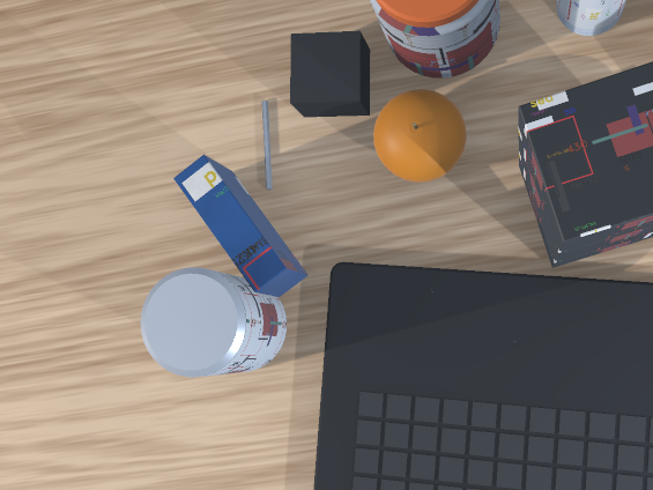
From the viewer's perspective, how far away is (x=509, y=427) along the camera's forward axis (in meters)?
0.705

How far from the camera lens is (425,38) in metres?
0.645

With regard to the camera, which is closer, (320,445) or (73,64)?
(320,445)

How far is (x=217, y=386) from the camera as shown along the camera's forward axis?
755 mm

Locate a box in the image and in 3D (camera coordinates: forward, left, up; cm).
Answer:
(603, 163), at (53.7, -13.9, 4.1)

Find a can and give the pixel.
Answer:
(210, 324)

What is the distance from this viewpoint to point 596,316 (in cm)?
70.2

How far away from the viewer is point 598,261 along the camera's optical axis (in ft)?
2.351

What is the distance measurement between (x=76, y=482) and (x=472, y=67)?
407 mm

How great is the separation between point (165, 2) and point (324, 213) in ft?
0.650

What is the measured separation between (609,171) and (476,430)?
0.239 m

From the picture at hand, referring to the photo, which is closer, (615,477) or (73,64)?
(615,477)

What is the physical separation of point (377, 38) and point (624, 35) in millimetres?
169

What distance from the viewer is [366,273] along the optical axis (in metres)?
0.732

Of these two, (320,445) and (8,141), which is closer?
(320,445)

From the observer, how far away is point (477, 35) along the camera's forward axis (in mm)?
674

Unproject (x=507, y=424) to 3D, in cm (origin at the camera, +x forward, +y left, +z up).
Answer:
(70.5, -12.0, -11.9)

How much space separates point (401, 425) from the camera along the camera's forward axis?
2.353 feet

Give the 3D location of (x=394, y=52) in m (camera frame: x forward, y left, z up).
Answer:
(0.733, -0.047, 0.132)

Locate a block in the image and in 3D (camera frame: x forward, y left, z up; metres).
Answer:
[329,74], at (0.712, -0.002, 0.113)
